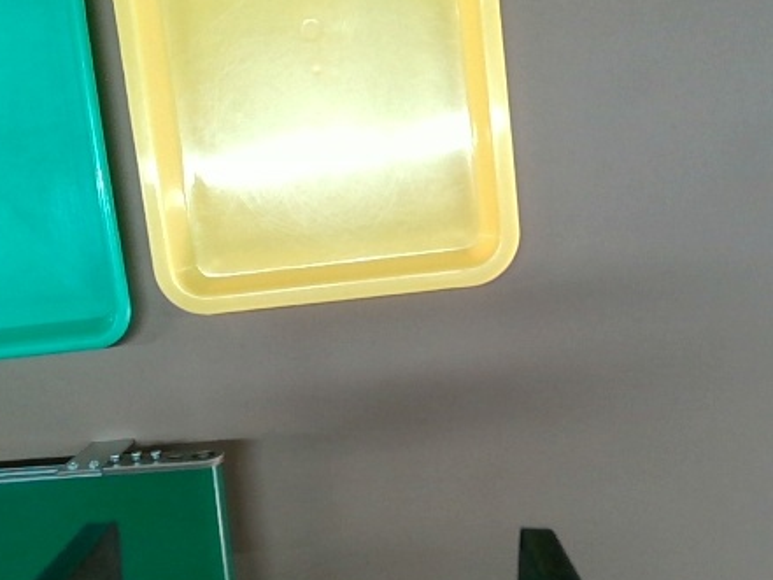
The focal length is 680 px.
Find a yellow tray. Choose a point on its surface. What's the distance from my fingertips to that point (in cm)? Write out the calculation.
Where the fingertips would meet: at (326, 544), depth ≈ 16.4 cm
Yellow tray: at (309, 27), depth ≈ 49.4 cm
Forward = object depth - fingertip depth = 49.4 - 16.4 = 33.0 cm
Right of the fingertips ≈ -3.4 cm
Down from the fingertips ≈ -25.7 cm
Distance = √(forward² + right² + down²) = √(33.0² + (-3.4)² + (-25.7)²) = 42.0 cm
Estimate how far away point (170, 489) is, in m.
0.470
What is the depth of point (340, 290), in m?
0.494
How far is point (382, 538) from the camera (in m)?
0.542
